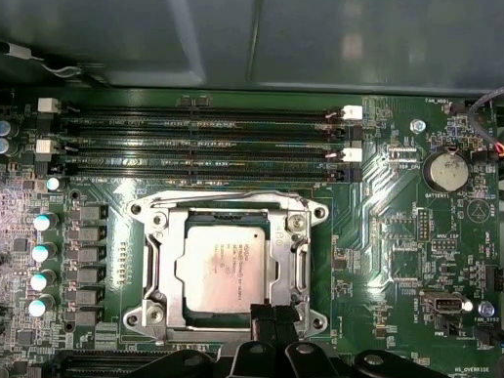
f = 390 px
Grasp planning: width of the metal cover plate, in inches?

1.7

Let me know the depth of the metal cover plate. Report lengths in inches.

7.5

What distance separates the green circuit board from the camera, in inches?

7.9

